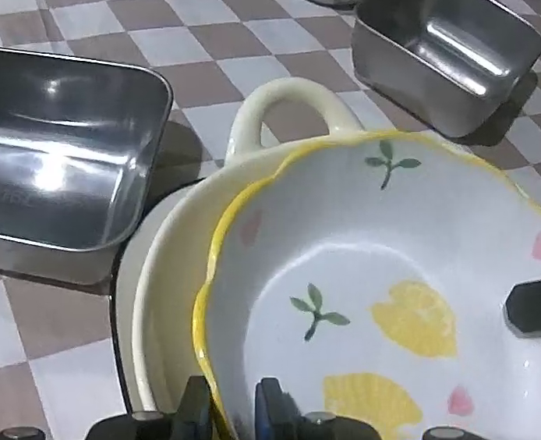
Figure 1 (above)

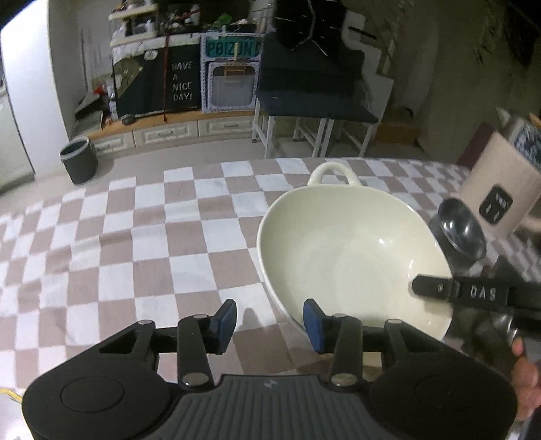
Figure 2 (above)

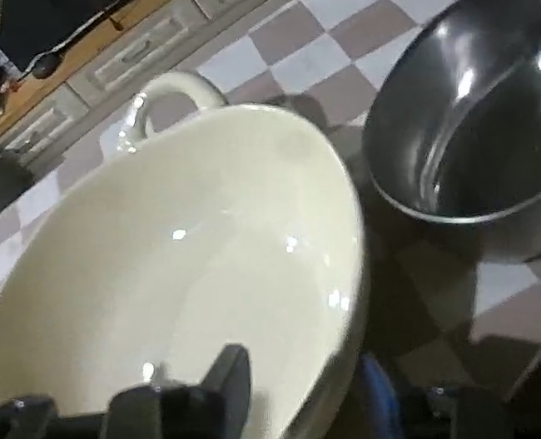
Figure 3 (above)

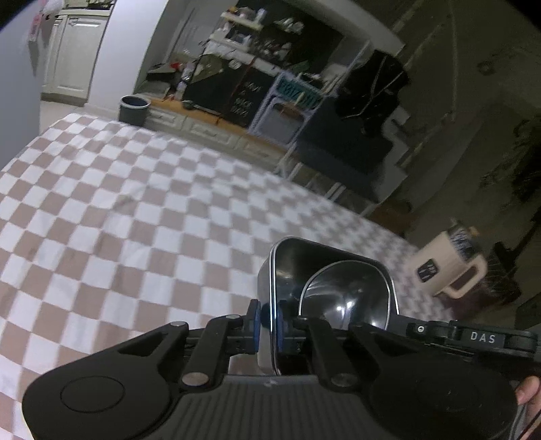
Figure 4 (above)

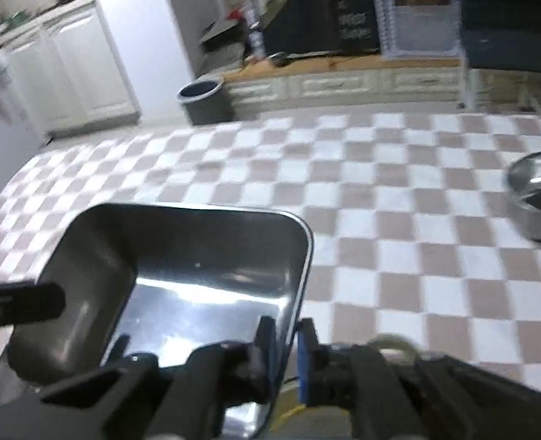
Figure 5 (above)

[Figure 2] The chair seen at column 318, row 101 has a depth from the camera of 1.494 meters.
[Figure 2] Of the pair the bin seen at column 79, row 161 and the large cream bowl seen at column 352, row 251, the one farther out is the bin.
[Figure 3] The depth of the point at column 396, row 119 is 0.224 meters.
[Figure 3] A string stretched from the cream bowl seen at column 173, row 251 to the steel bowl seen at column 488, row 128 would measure 0.149 meters.
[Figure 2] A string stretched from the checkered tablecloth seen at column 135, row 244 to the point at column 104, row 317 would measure 0.084 meters.
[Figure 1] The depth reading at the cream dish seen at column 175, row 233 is 0.171 meters.
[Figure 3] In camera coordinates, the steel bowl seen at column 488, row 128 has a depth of 0.235 meters.
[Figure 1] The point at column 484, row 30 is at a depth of 0.398 meters.
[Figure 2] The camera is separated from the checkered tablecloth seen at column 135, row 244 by 0.234 meters.
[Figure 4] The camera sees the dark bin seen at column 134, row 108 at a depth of 1.429 meters.
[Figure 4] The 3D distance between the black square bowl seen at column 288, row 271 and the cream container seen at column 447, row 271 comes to 0.628 meters.
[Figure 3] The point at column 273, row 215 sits 0.254 meters from the camera.
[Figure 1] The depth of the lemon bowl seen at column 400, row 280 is 0.215 meters.
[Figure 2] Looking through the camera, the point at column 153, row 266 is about 0.221 meters away.
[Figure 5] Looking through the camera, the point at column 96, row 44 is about 2.121 meters away.
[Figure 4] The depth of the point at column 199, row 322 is 0.288 meters.
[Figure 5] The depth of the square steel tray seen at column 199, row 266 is 0.202 meters.
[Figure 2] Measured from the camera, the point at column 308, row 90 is 1.545 meters away.
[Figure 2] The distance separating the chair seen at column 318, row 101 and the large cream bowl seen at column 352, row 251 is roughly 1.619 meters.
